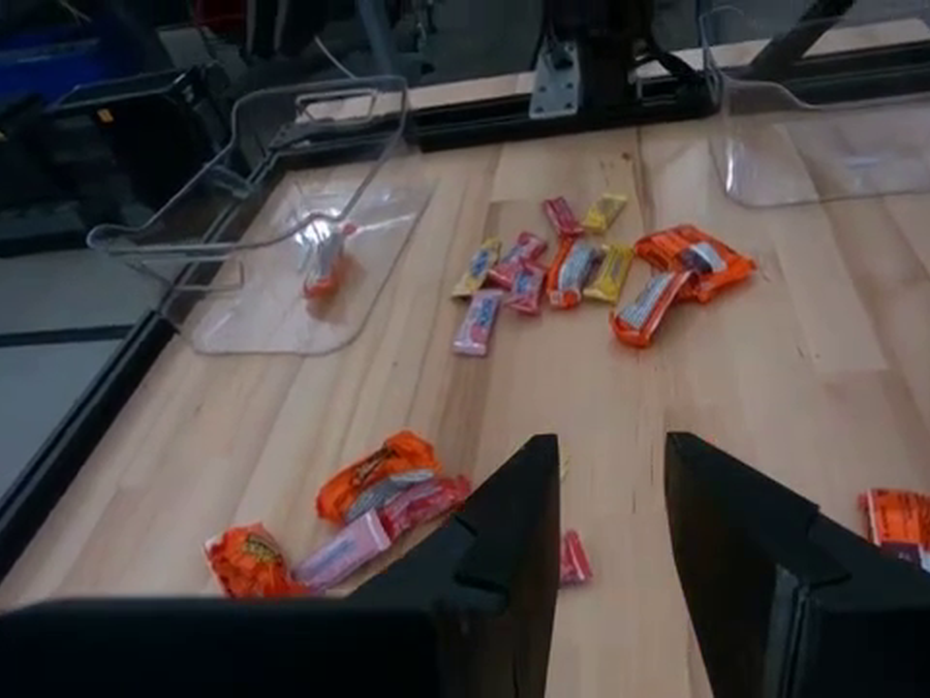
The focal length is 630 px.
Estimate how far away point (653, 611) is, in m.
0.290
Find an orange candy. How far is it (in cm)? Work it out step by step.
Position in the image: (407, 454)
Endpoints: (316, 507), (429, 446)
Size in pixels = √((429 − 316)² + (507 − 446)²) = 128 px
Physical size ≈ 6.8 cm
Depth = focal length × physical size ÷ size in pixels = 630 × 6.8 ÷ 128 = 33.5 cm
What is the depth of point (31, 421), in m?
1.738
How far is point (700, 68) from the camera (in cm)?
68.5
